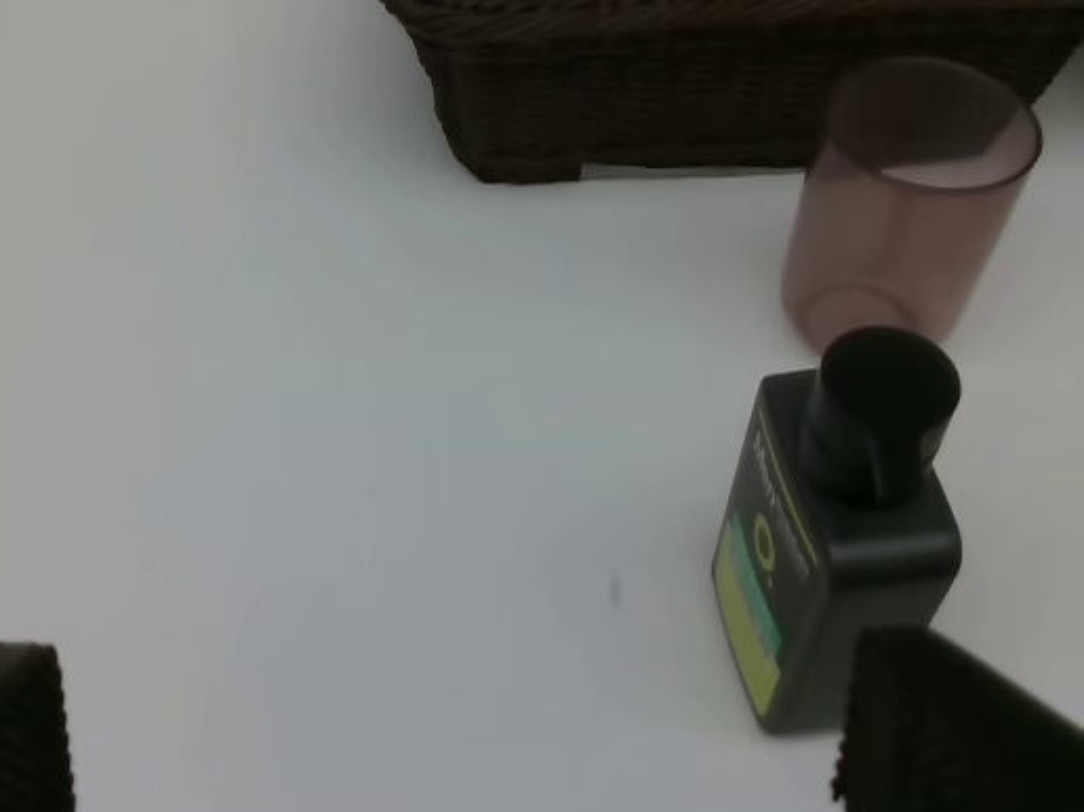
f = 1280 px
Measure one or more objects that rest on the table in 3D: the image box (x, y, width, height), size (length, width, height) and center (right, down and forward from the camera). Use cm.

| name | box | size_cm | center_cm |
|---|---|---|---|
| black bottle | [714, 328, 248, 404] | [6.4, 3.5, 13.3] | [7.5, 3.7, 36.5] |

